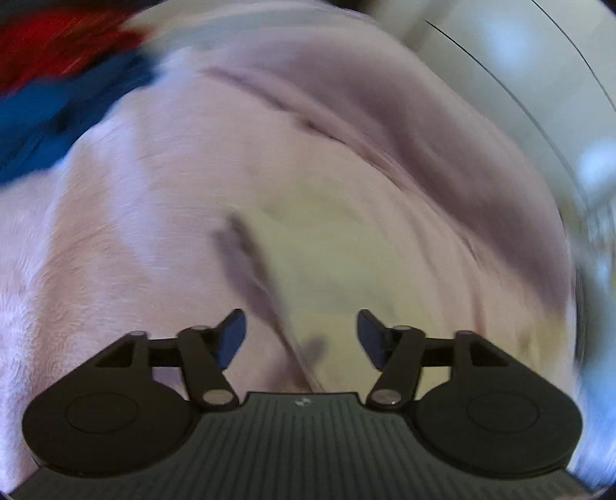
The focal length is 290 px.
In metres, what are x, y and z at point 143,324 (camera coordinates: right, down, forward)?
(-0.086, 0.037, 0.132)

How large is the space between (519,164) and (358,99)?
297mm

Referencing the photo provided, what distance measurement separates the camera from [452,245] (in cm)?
29.6

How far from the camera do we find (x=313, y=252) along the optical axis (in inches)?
8.25

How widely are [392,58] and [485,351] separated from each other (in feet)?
1.07

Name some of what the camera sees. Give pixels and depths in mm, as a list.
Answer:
- cream garment (347, 262): 220 mm
- pink bed cover (135, 231): 150 mm

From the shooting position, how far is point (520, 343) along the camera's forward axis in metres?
0.29

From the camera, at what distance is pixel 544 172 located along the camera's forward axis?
1.23 meters

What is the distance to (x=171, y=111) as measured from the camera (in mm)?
201

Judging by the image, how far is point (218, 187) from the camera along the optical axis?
0.20 metres

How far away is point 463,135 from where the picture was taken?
285 mm

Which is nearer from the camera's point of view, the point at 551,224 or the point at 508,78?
the point at 551,224

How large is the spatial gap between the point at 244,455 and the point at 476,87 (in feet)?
5.64

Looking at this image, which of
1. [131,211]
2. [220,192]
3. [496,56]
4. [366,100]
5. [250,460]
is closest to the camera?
[250,460]

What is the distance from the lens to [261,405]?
5.9cm

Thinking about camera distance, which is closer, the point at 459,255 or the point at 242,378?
the point at 242,378

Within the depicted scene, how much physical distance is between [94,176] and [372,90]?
268mm

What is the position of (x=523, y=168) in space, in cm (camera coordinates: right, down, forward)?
(35.1, -13.9, 35.2)
